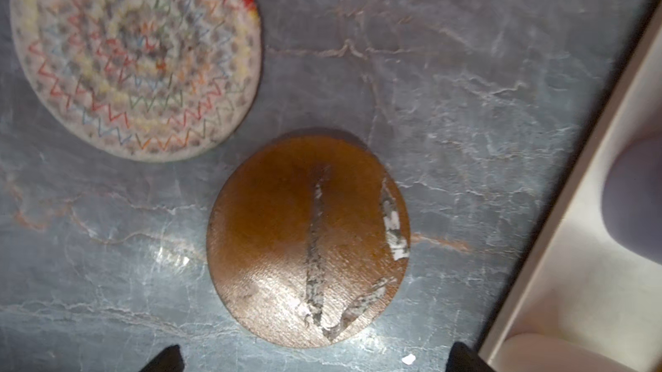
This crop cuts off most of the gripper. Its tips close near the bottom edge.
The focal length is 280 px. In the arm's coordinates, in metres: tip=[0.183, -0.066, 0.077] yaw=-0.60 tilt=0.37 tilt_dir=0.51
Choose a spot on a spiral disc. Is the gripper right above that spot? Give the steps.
Spiral disc: pixel (134, 50)
Where the gripper would land: (295, 282)
Error right in the image: about -0.073 m
Error up in the image: about 0.109 m
Image right, in the arm's axes = (cos(yaw), sin(yaw)) = (cos(-0.60), sin(-0.60)) = (0.825, -0.565)
Image up, in the arm's axes = (-sin(yaw), cos(yaw)) = (0.565, 0.825)
Move = error right * image right + error up * image up = -0.073 * (0.825, -0.565) + 0.109 * (0.565, 0.825) = (0.001, 0.131) m
Target = tip + move = (0.183, -0.066) + (0.001, 0.131) = (0.184, 0.065) m
Distance to move = sqrt(0.001^2 + 0.131^2) = 0.131 m
Lined up (within 0.02 m)? 0.131 >= 0.02, so no
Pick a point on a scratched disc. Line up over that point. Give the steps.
Scratched disc: pixel (285, 229)
Where the gripper would land: (295, 282)
Error right in the image: about -0.005 m
Error up in the image: about 0.028 m
Image right, in the arm's axes = (cos(yaw), sin(yaw)) = (cos(-0.60), sin(-0.60)) = (0.825, -0.565)
Image up, in the arm's axes = (-sin(yaw), cos(yaw)) = (0.565, 0.825)
Move = error right * image right + error up * image up = -0.005 * (0.825, -0.565) + 0.028 * (0.565, 0.825) = (0.012, 0.026) m
Target = tip + move = (0.183, -0.066) + (0.012, 0.026) = (0.195, -0.040) m
Distance to move = sqrt(0.012^2 + 0.026^2) = 0.029 m
Already lined up (within 0.02 m)? 0.029 >= 0.02, so no
